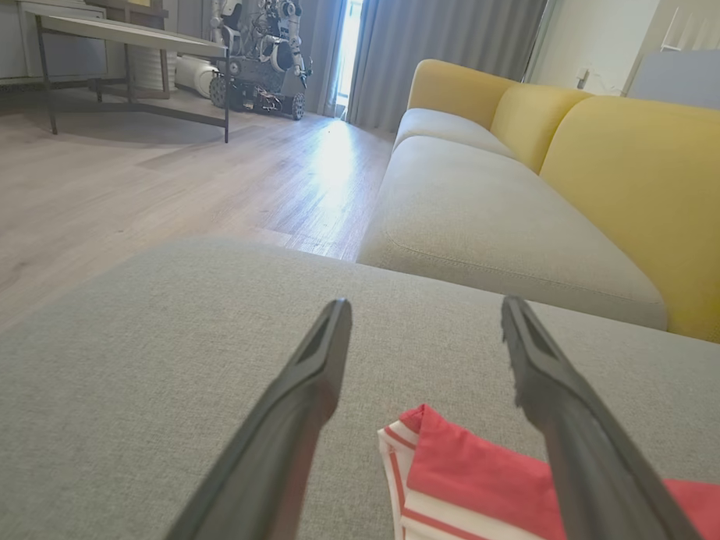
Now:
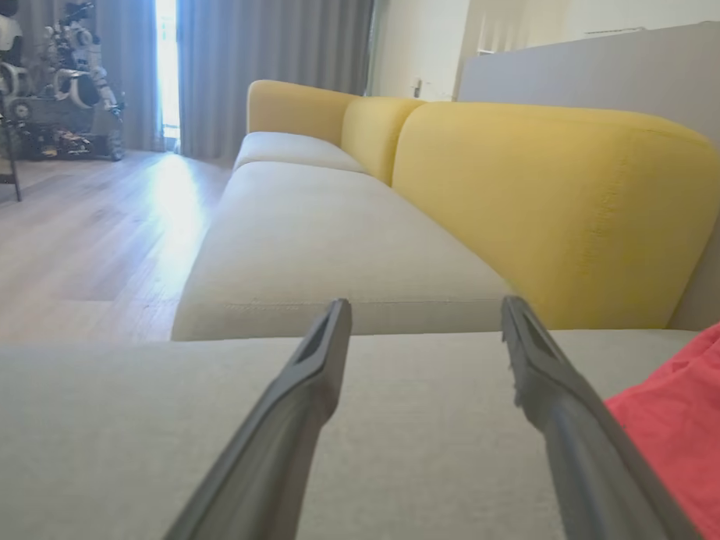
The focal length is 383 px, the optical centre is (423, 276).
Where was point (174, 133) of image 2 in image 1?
[344, 102]
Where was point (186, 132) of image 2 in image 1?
[353, 101]
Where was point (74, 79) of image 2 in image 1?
[276, 45]
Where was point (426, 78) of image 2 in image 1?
[595, 70]
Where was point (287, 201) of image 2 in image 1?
[452, 174]
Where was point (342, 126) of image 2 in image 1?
[496, 111]
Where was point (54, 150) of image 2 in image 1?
[251, 104]
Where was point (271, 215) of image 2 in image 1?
[440, 184]
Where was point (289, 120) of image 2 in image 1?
[447, 100]
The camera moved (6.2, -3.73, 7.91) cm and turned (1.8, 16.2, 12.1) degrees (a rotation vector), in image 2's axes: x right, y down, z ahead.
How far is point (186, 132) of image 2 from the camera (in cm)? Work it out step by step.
Match in image 1: (353, 101)
Lens distortion: small
Without the rotation = (353, 101) rotated by (-1.8, -16.2, -12.1) degrees = (195, 129)
Disparity in x = 195 - 186 = 9 px, too small to triangulate
Depth by eye ≈ 307.2 cm
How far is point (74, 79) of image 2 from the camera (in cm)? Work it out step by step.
Match in image 1: (276, 45)
Lens distortion: too large to triangulate
Depth by eye ≈ 236.2 cm
